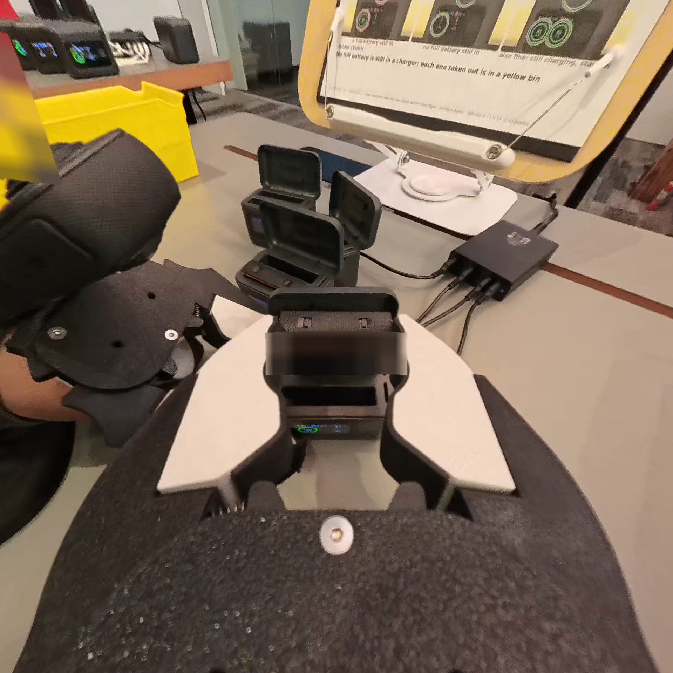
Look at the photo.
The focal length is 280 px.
front-most of the surface at [576, 23], the surface at [71, 517] = the surface at [71, 517]
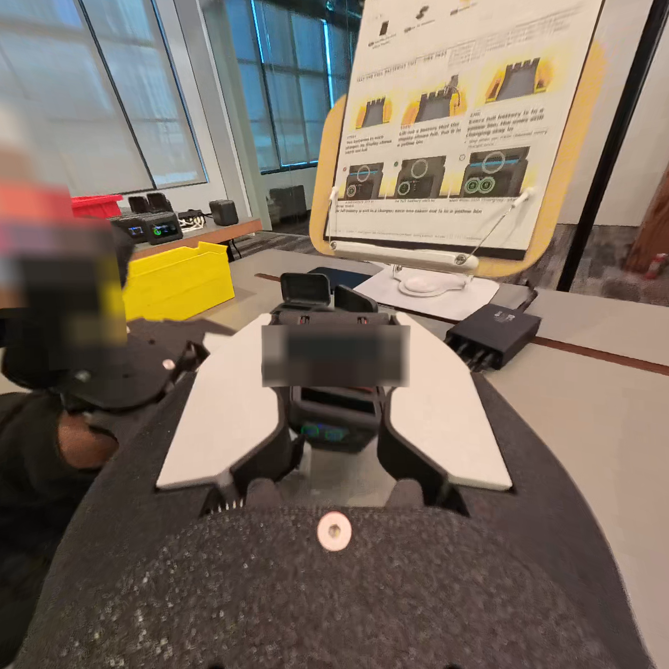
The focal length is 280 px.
front-most of the surface at [322, 479], the surface at [267, 199] = the surface at [322, 479]
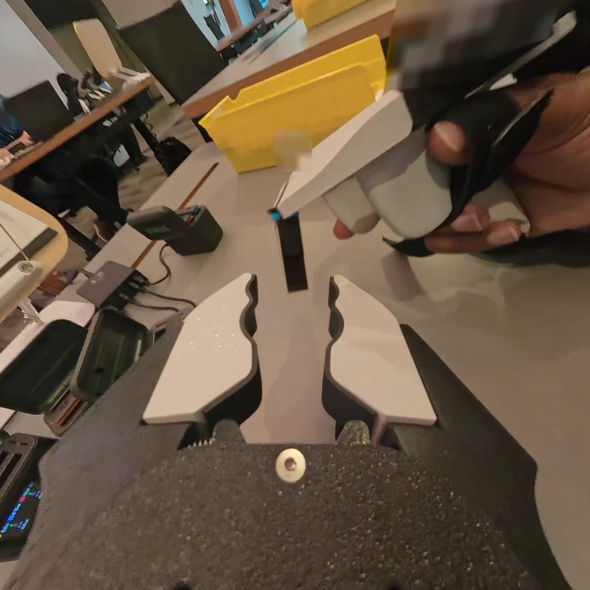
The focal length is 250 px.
front-most of the surface at [105, 69], the surface at [340, 266] = the surface at [340, 266]
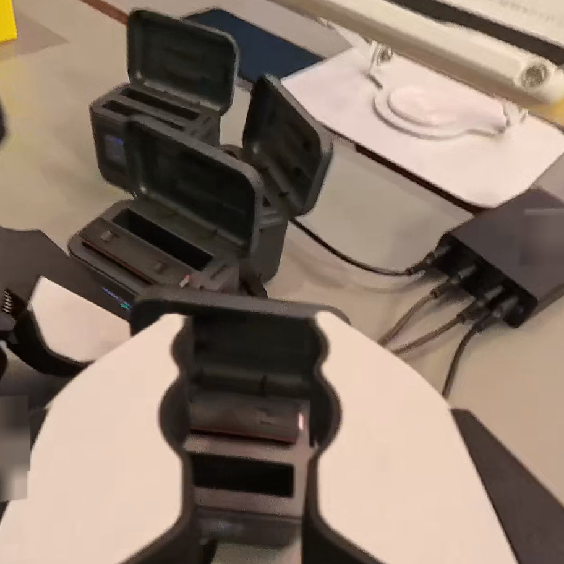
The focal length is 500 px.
front-most of the surface at [383, 486], the surface at [320, 52] = the surface at [383, 486]
